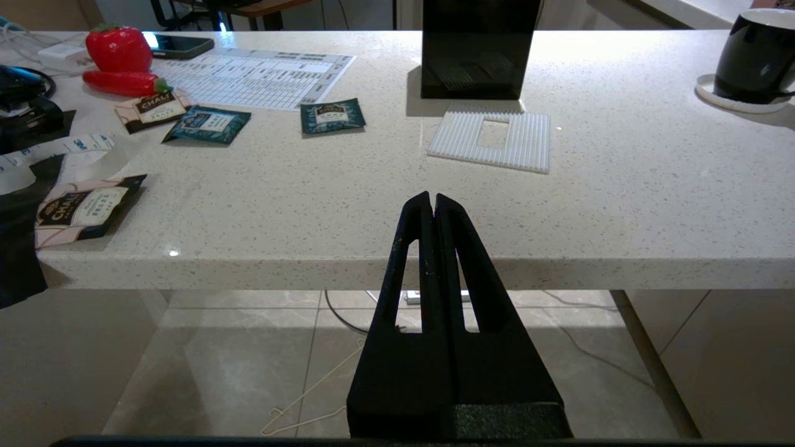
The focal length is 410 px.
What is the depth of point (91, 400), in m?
1.021
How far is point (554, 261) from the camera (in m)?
0.315
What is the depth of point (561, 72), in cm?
58.1
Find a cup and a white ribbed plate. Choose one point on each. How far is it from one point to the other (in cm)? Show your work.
Cup: at (754, 76), depth: about 48.5 cm
White ribbed plate: at (523, 156), depth: about 42.3 cm
Difference in the image plane: about 31.8 cm
Depth difference = 48.5 - 42.3 = 6.2 cm
Distance = sqrt(difference in the image plane^2 + depth difference^2) = sqrt(31.8^2 + 6.2^2) = 32.4 cm
